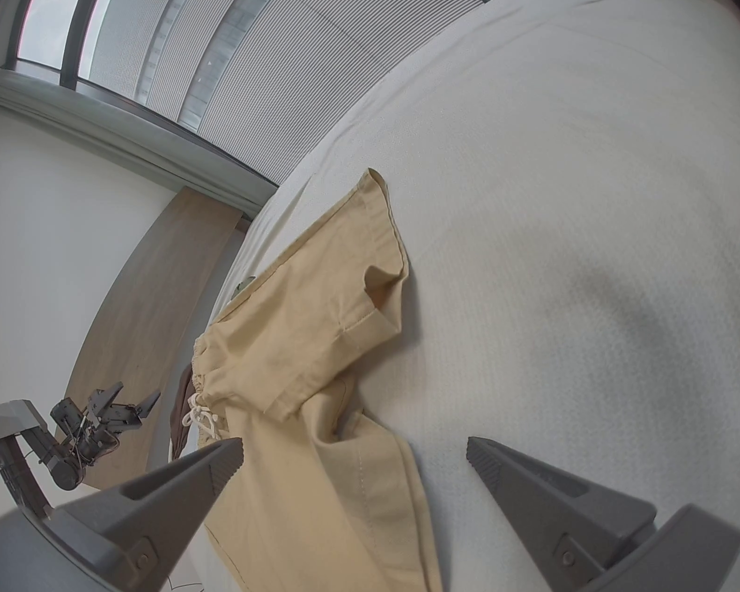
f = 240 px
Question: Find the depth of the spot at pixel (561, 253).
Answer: The spot at pixel (561, 253) sits about 9.2 cm away.

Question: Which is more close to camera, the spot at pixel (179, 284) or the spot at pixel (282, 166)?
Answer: The spot at pixel (179, 284) sits closer.

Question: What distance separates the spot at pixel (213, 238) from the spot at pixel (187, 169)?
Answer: Roughly 40.0 cm in a straight line.

